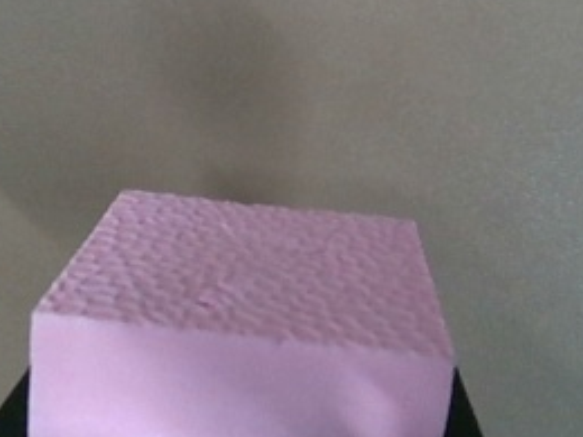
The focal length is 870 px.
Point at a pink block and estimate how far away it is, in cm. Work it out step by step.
Location: (241, 364)
Edges: (30, 412), (444, 417)
Size in the image = √((444 − 30)² + (417 − 412)²) = 414 px
True size ≈ 6.0 cm
Depth = focal length × true size / size in the image = 870 × 6.0 / 414 = 12.6 cm
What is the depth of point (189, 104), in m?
0.233
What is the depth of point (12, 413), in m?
0.136
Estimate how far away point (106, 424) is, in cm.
12.5
